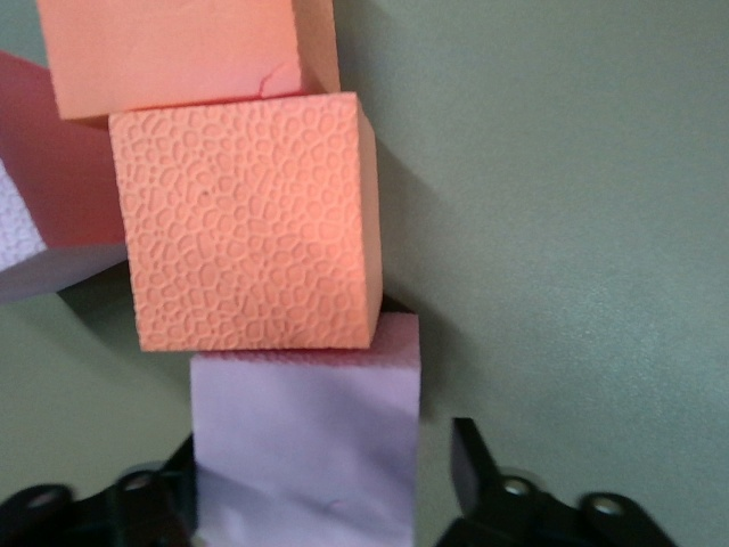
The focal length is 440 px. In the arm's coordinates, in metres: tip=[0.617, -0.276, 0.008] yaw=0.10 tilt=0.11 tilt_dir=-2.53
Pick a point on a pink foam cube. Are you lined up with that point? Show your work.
Pink foam cube: at (62, 228)
Where the gripper would land: (340, 445)
Error right in the picture ≈ -0.068 m
Error up in the picture ≈ 0.082 m
Picture right, in the arm's axes = (cos(yaw), sin(yaw)) = (cos(0.10), sin(0.10)) = (0.995, 0.100)
Picture up, in the arm's axes = (-sin(yaw), cos(yaw)) = (-0.100, 0.995)
Move = error right × picture right + error up × picture up = -0.068 × (0.995, 0.100) + 0.082 × (-0.100, 0.995) = (-0.076, 0.075) m
Target = tip + move = (0.617, -0.276) + (-0.076, 0.075) = (0.541, -0.201) m
Distance to move = √((-0.076)² + 0.075²) = 0.107 m
Lined up (within 0.02 m)? 0.107 ≥ 0.02, so no
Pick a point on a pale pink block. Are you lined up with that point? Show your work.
Pale pink block: at (308, 433)
Where the gripper would land: (340, 445)
Error right in the picture ≈ 0.000 m
Error up in the picture ≈ 0.028 m
Picture right, in the arm's axes = (cos(yaw), sin(yaw)) = (cos(0.10), sin(0.10)) = (0.995, 0.100)
Picture up, in the arm's axes = (-sin(yaw), cos(yaw)) = (-0.100, 0.995)
Move = error right × picture right + error up × picture up = 0.000 × (0.995, 0.100) + 0.028 × (-0.100, 0.995) = (-0.003, 0.028) m
Target = tip + move = (0.617, -0.276) + (-0.003, 0.028) = (0.614, -0.248) m
Distance to move = √((-0.003)² + 0.028²) = 0.028 m
Lined up (within 0.02 m)? 0.028 ≥ 0.02, so no
